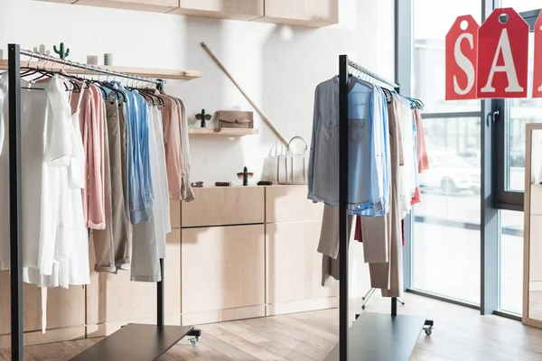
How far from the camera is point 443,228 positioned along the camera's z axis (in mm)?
5770

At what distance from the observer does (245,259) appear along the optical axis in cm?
518

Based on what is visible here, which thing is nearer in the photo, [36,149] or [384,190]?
[36,149]

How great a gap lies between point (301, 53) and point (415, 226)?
178 cm

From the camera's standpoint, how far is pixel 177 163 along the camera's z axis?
427cm

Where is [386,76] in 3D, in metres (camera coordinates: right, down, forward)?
(0.99, -0.90, 6.04)

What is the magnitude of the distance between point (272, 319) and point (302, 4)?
2406mm

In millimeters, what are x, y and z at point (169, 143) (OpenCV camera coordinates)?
(-617, -222, 4254)

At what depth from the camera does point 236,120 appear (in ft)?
17.4

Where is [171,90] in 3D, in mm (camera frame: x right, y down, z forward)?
(-735, -662, 5160)

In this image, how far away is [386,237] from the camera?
3.83 metres

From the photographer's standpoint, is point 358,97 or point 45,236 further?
point 358,97

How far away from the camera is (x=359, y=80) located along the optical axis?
3.58 metres

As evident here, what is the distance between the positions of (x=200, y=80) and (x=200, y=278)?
147 cm

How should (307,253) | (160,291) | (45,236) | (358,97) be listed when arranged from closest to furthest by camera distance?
1. (45,236)
2. (358,97)
3. (160,291)
4. (307,253)

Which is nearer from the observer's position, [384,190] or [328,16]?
[384,190]

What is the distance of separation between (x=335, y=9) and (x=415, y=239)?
6.82 feet

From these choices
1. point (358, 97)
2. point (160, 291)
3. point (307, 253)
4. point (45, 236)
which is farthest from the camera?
point (307, 253)

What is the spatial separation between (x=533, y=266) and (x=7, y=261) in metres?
3.47

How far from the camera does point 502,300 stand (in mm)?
5293

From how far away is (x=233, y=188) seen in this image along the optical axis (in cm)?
510

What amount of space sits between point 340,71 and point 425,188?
2.73 metres

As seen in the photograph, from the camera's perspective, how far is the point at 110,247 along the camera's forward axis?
3492mm
